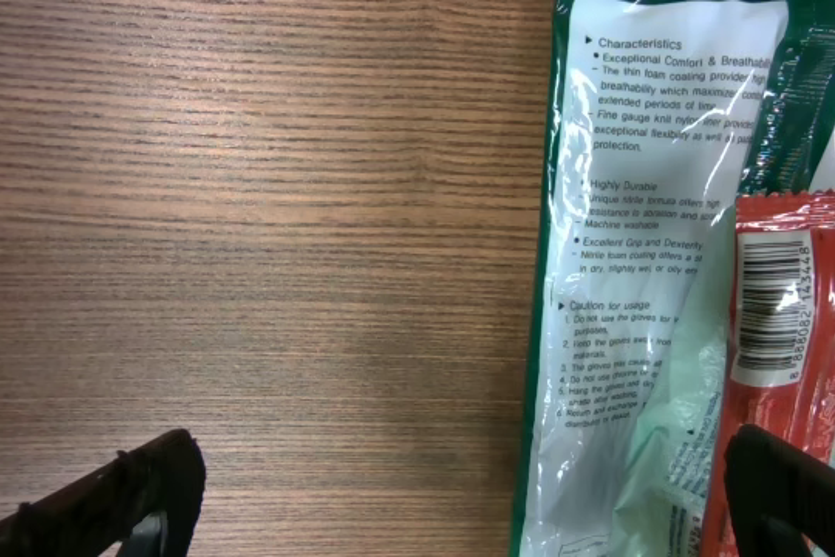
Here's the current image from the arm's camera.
**Question:** Reading the scene right to left like a line of text, which comes first, the package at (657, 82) or the red pack?
1) the red pack 2) the package
**Answer:** 1)

**Question:** If you widened the canvas to add room next to the red pack on the side away from the package, which edge would you extend, right or left?
1) left 2) right
**Answer:** 2)

**Question:** If the screen darkens row by row starting at the top, which of the red pack or the package goes dark first?
1) the red pack 2) the package
**Answer:** 2)

